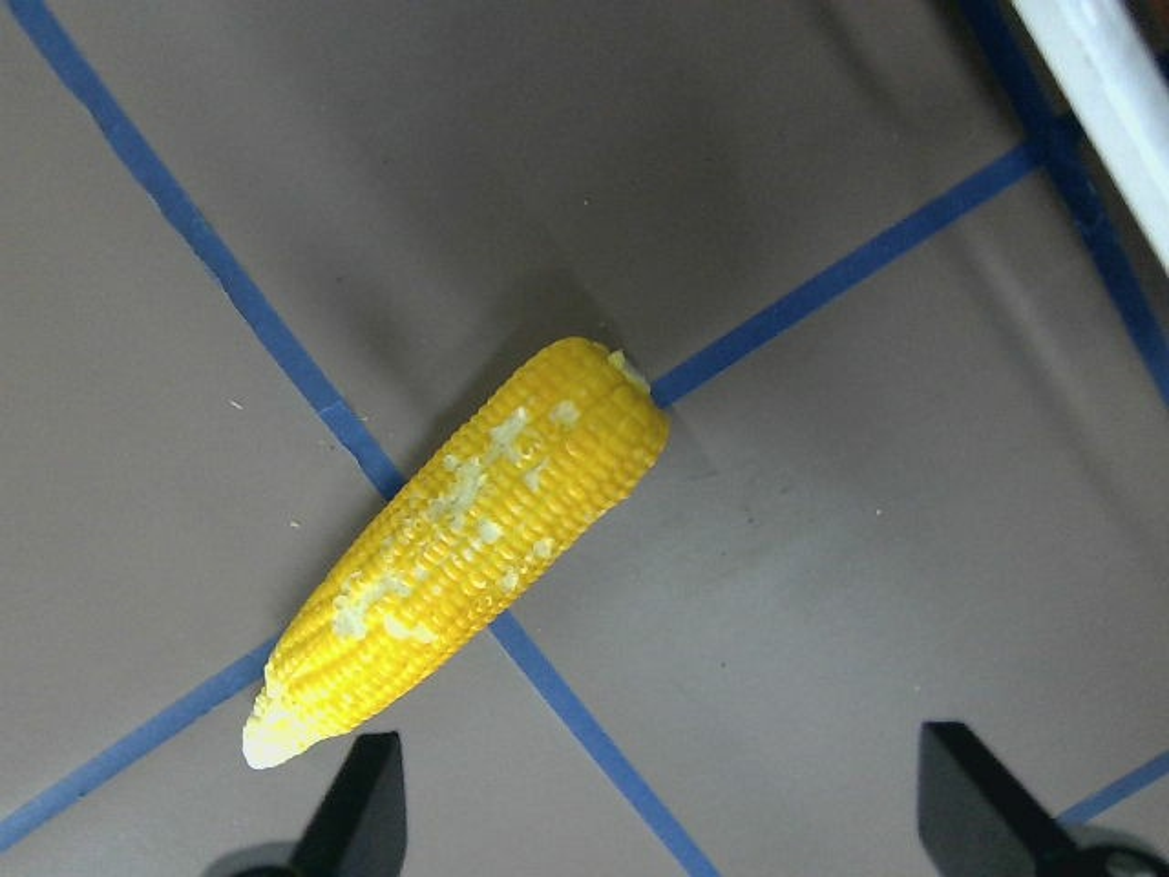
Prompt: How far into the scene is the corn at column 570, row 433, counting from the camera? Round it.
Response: 24 centimeters

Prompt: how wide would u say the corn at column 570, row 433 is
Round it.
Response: 5 centimeters

